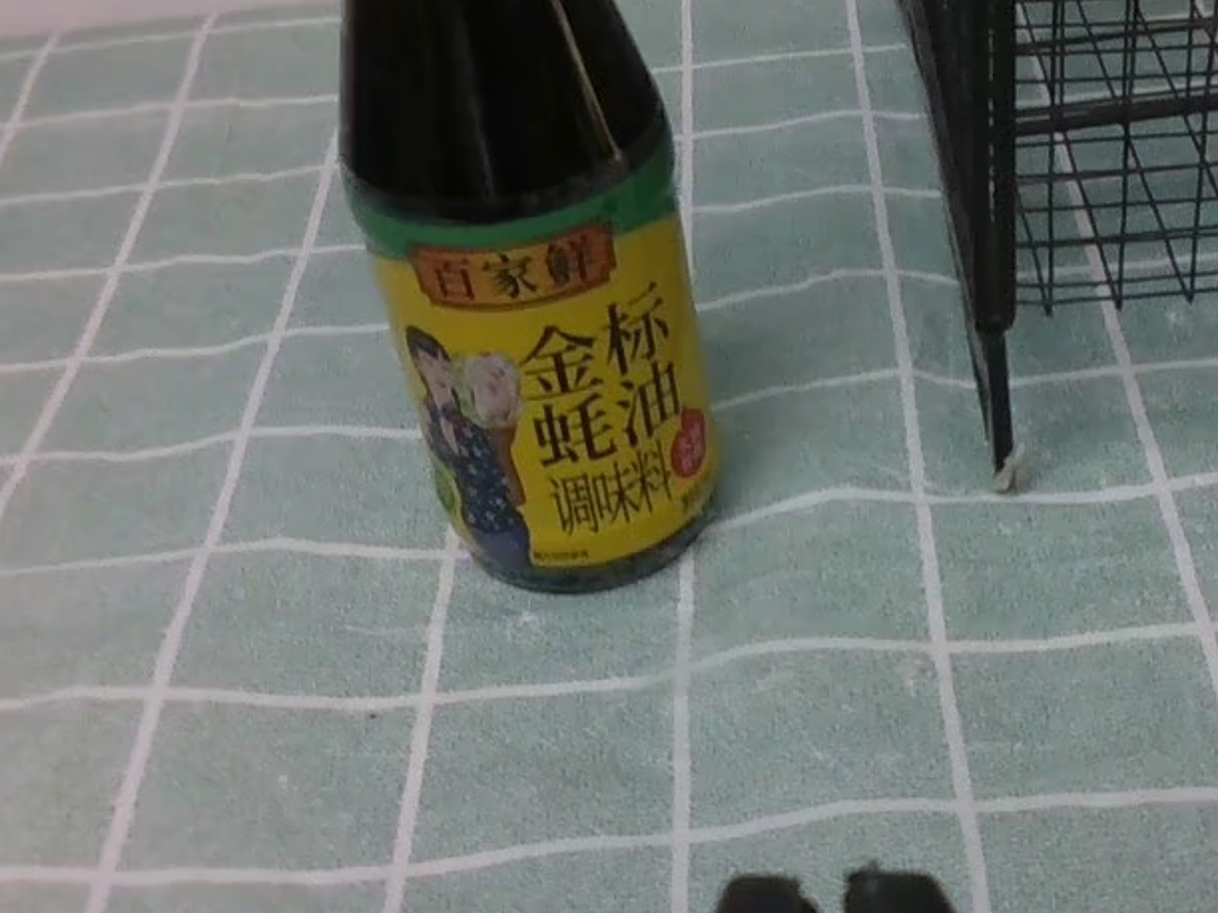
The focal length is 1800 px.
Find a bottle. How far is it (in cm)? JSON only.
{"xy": [533, 280], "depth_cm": 28.9}
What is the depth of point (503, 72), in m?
0.270
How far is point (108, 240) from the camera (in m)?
0.452
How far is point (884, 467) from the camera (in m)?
0.365
